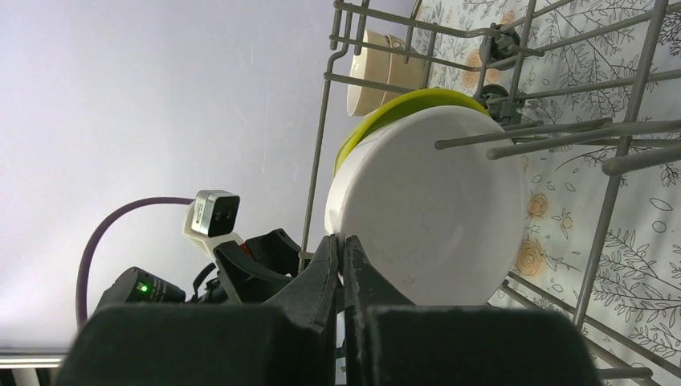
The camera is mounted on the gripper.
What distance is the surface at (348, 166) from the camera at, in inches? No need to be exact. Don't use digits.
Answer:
Six inches
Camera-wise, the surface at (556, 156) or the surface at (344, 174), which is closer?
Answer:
The surface at (344, 174)
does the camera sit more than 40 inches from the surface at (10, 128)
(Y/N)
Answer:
N
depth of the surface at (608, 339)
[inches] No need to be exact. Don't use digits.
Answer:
Eight inches
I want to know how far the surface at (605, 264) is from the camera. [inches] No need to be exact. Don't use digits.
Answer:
Eight inches
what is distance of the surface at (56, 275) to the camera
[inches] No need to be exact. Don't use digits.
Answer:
Twenty-nine inches
